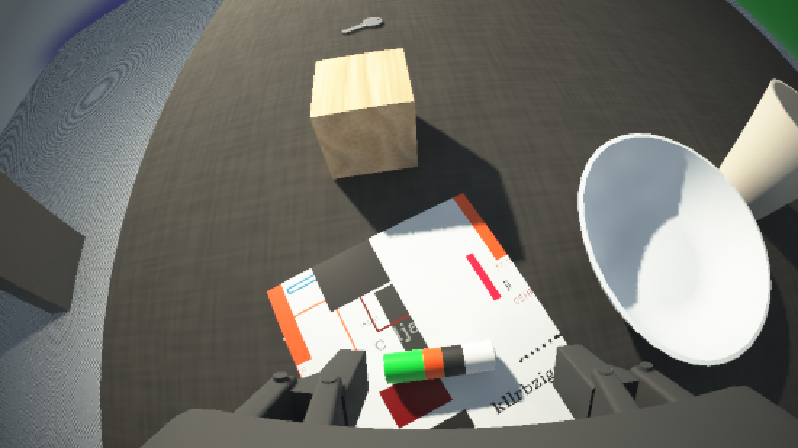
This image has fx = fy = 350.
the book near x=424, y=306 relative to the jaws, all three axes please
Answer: left 1.5 cm, up 0.9 cm and forward 5.5 cm
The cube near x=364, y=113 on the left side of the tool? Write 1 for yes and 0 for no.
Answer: 1
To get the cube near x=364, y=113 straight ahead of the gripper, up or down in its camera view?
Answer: up
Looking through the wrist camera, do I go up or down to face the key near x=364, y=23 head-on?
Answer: up
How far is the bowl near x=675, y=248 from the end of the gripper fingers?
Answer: roughly 18.0 cm
